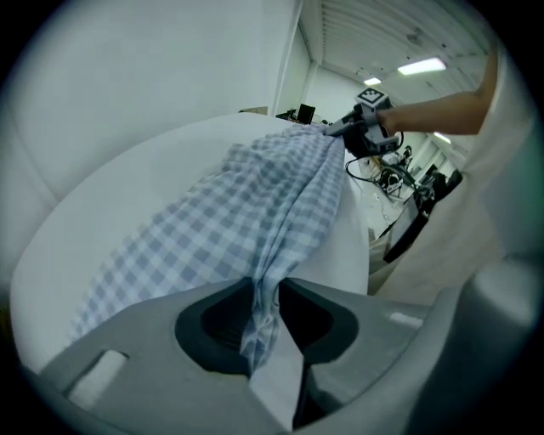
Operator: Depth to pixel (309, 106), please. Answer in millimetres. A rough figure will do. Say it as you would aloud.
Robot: two thousand five hundred seventy-three millimetres
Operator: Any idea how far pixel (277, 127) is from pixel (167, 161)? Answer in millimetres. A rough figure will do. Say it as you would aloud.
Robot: four hundred twenty-one millimetres
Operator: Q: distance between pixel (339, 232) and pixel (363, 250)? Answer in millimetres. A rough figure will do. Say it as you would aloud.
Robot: forty-eight millimetres
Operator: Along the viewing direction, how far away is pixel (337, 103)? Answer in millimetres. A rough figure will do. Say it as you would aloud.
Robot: three thousand two hundred two millimetres
